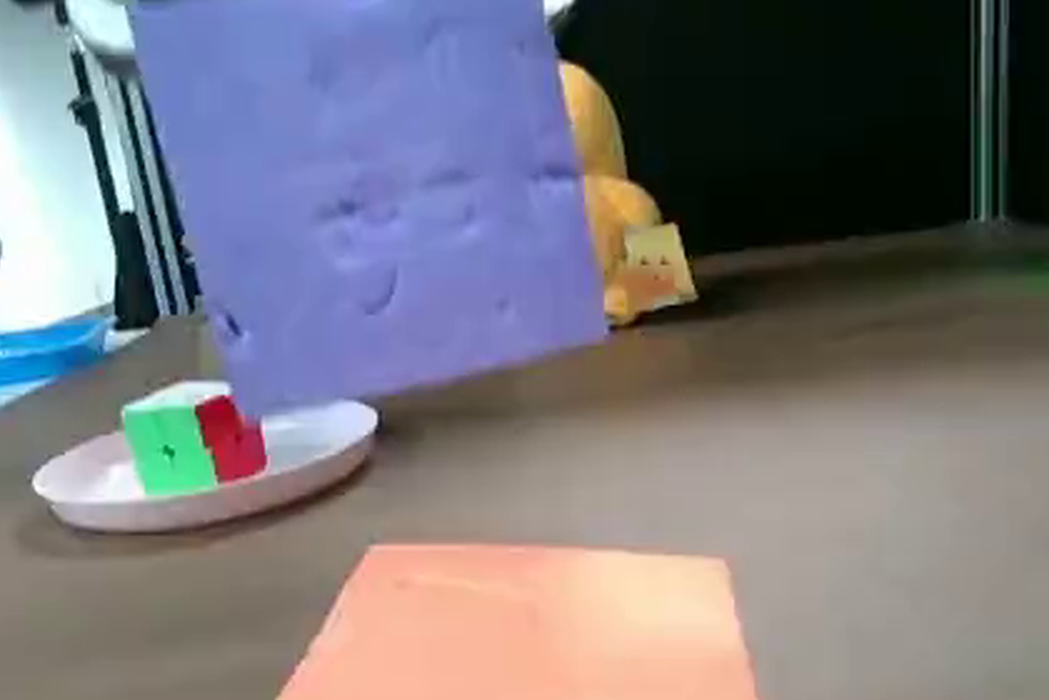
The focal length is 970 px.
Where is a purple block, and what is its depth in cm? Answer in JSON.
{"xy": [365, 136], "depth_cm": 17.7}
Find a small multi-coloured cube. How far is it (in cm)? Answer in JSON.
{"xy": [188, 433], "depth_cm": 49.8}
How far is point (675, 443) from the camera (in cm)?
52.3
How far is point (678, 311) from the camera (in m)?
0.94
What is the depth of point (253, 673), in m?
0.33
